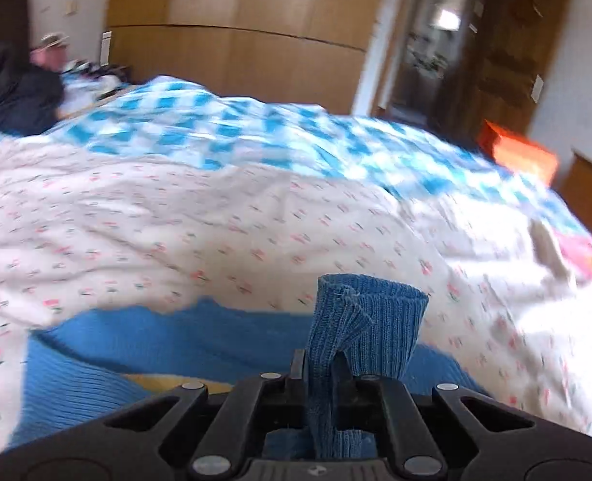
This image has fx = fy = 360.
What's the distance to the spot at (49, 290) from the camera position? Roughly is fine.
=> 28 centimetres
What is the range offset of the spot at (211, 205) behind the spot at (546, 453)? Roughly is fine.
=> 41 centimetres
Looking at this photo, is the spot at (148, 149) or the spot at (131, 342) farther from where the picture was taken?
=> The spot at (148, 149)
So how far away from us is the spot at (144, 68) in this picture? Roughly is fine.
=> 194 centimetres
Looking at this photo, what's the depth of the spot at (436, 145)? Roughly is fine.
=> 113 centimetres
